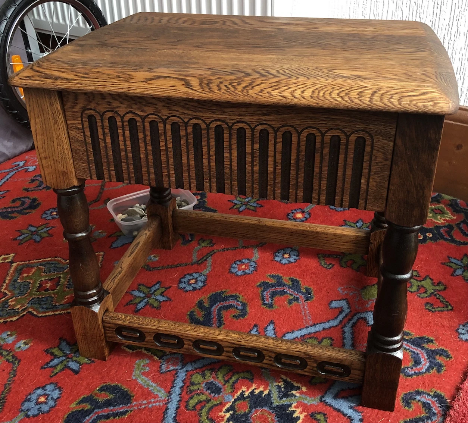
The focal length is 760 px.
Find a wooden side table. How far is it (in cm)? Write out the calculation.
Pixel: (246, 147)
Opposite edges: (33, 134), (430, 180)
Apparent size = √((430 - 33)² + (180 - 134)²) = 400 px
True size ≈ 45.3 cm
Distance from the camera = focal length × true size / apparent size = 760 × 45.3 / 400 = 86.1 cm
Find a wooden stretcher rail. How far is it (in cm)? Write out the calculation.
Pixel: (235, 347)
Opposite edges: (102, 322), (362, 367)
Apparent size = √((362 - 102)² + (367 - 322)²) = 264 px
True size ≈ 33.2 cm
Distance from the camera = focal length × true size / apparent size = 760 × 33.2 / 264 = 95.6 cm
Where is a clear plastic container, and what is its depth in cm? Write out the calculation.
Pixel: (142, 199)
Opposite edges: (112, 214), (194, 195)
Apparent size = √((194 - 112)² + (214 - 195)²) = 84 px
True size ≈ 15.2 cm
Distance from the camera = focal length × true size / apparent size = 760 × 15.2 / 84 = 137.5 cm
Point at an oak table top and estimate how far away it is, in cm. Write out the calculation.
Pixel: (259, 62)
Opposite edges: (20, 71), (452, 71)
Apparent size = 452 - 20 = 432 px
True size ≈ 47.6 cm
Distance from the camera = focal length × true size / apparent size = 760 × 47.6 / 432 = 83.7 cm
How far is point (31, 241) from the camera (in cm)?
128.8
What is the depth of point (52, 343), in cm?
104.2
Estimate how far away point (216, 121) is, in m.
0.83
